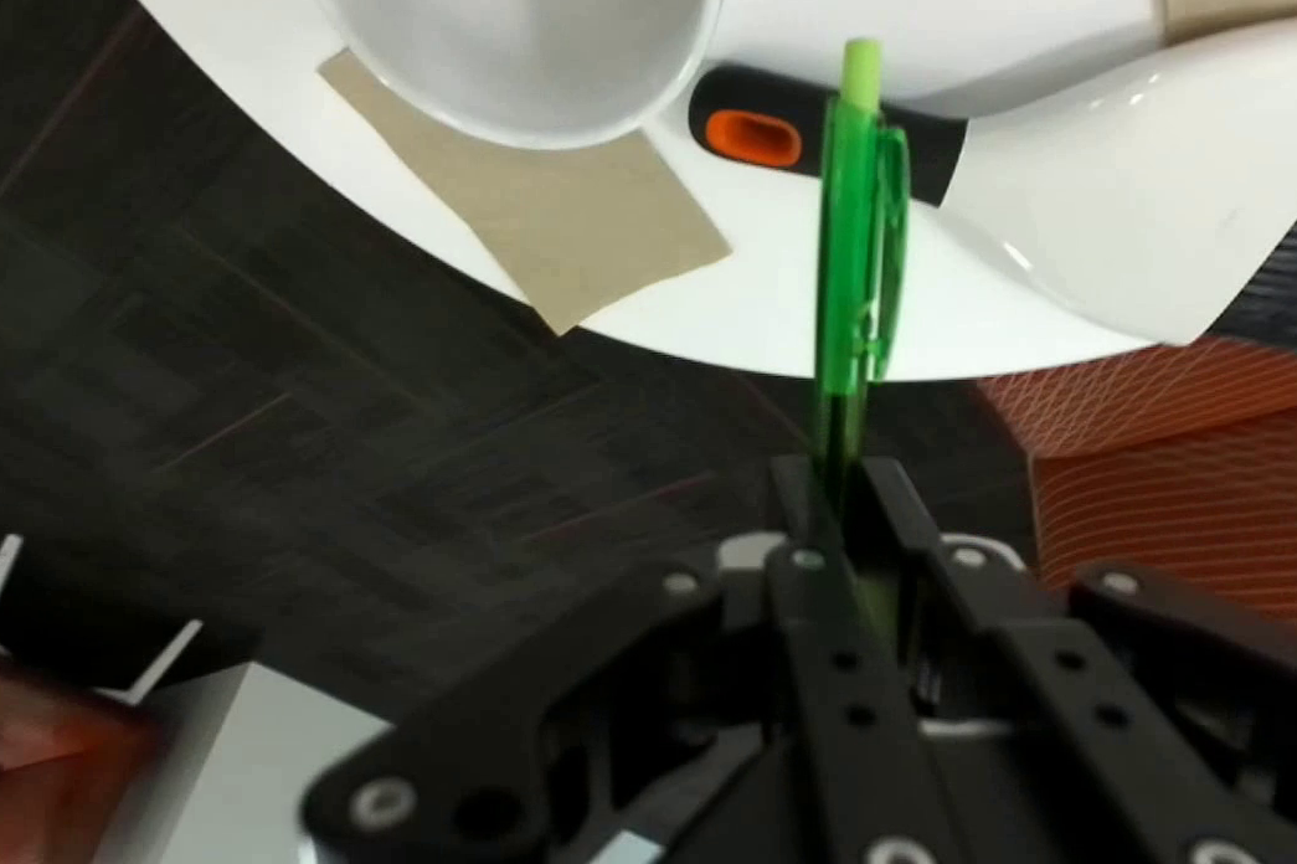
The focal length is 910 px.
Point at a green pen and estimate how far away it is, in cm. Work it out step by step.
Position in the image: (843, 353)
Endpoints: (855, 461), (870, 39)
Apparent span = sqrt((870 - 855)^2 + (461 - 39)^2) = 422 px
True span ≈ 7.0 cm
Distance from the camera = focal length * true span / apparent span = 910 * 7.0 / 422 = 15.1 cm
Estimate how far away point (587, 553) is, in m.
2.312
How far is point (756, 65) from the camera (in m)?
0.348
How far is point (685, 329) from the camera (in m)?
0.473
